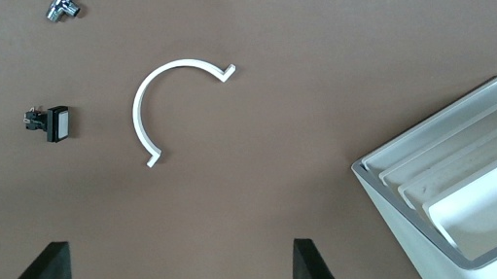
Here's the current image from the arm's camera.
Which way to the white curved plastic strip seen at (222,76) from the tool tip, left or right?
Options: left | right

right

